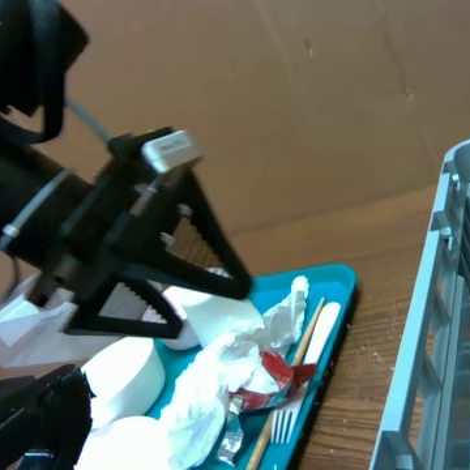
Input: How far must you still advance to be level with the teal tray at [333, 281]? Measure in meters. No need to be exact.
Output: Around 0.35 meters to go.
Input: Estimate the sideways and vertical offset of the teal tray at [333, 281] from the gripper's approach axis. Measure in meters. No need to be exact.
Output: The gripper should go 0.05 meters to the right and 0.18 meters down.
